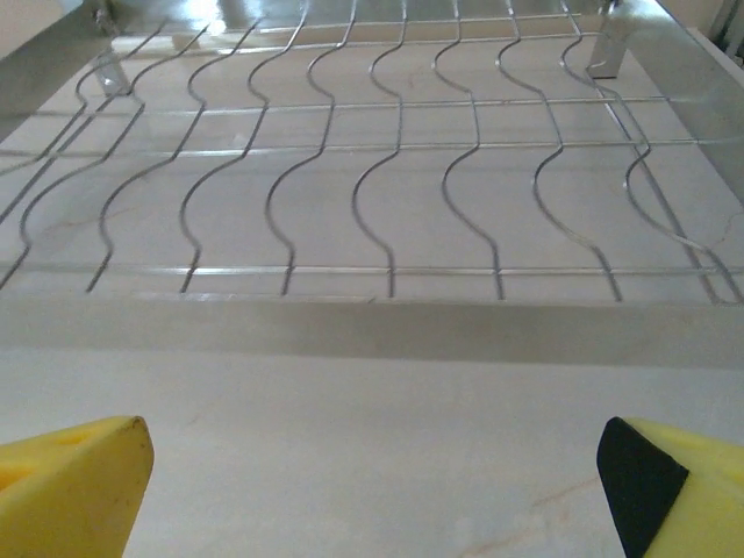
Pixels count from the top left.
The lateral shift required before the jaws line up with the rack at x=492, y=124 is 2.9 in right.
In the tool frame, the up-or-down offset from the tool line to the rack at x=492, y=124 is 1.2 in up.
